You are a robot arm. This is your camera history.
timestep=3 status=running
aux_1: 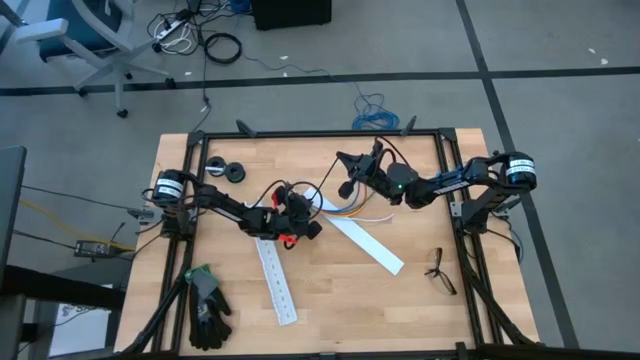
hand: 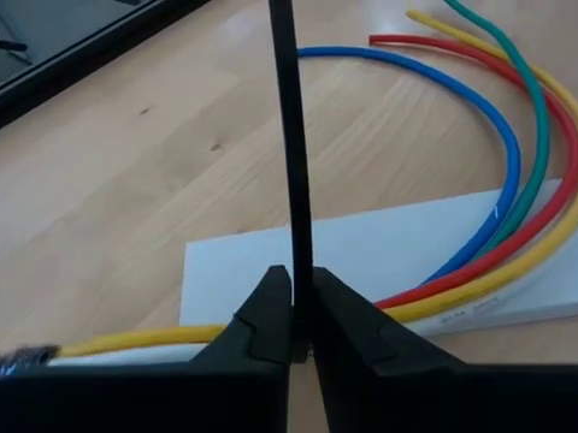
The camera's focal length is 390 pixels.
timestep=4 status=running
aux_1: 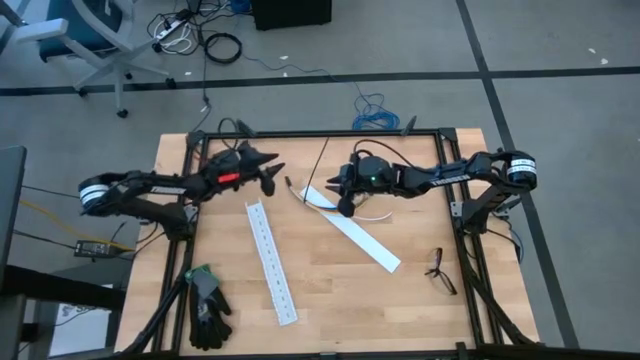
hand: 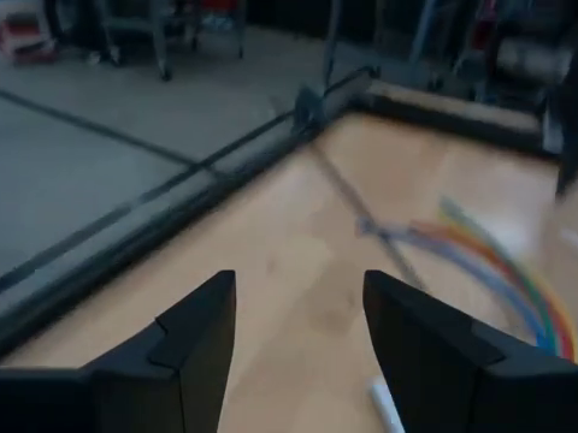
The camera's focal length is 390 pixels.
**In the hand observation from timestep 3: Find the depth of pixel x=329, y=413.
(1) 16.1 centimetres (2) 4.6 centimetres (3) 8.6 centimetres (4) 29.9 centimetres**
(3)

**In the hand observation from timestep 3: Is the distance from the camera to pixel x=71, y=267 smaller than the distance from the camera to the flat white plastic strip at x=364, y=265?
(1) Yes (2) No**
(2)

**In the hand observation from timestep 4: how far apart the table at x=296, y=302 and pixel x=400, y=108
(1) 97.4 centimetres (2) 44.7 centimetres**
(2)

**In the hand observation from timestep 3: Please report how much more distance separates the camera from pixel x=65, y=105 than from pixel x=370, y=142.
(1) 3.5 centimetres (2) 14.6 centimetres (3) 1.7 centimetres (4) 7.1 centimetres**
(4)

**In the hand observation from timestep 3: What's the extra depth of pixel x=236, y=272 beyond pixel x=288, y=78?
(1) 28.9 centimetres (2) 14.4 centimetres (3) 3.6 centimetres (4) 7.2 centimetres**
(4)

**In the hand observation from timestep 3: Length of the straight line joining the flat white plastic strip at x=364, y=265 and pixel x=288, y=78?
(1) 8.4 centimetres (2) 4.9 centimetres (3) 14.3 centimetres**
(1)

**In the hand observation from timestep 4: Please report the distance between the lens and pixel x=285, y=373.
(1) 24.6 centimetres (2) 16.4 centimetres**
(1)

